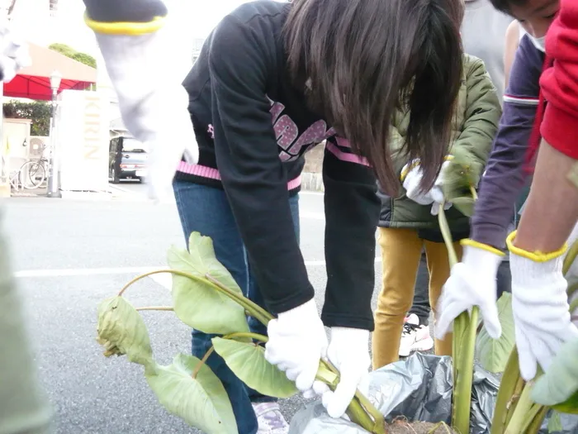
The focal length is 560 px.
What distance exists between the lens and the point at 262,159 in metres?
0.76

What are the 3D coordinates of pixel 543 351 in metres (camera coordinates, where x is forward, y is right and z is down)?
(0.71, 0.32, 0.17)

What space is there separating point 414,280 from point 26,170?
6771mm

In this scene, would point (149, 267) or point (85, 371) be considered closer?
point (85, 371)

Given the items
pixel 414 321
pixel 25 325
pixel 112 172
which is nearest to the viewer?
pixel 25 325

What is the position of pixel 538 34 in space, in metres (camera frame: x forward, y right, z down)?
(0.79, 0.35, -0.26)

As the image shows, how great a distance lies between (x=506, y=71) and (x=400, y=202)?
0.38 metres

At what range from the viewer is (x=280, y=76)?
2.55 ft

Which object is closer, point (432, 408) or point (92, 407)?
point (432, 408)

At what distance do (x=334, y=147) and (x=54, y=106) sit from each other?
6452mm

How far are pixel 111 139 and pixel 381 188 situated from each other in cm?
1026

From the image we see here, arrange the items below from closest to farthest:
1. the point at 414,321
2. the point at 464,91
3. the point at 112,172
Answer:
the point at 464,91 → the point at 414,321 → the point at 112,172

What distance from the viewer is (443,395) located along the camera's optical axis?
0.91m

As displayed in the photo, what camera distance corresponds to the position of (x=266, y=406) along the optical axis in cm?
113

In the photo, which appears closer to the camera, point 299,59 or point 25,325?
point 25,325

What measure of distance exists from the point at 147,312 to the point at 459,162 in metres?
1.38

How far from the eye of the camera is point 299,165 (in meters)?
1.06

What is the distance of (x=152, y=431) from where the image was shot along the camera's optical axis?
3.92ft

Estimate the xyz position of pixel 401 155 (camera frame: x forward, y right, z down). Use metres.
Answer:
(1.02, 0.20, -0.11)

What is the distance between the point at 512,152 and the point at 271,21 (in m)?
0.48

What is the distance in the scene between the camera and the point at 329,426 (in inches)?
29.2

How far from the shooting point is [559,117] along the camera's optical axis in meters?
0.57

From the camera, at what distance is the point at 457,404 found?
2.78ft
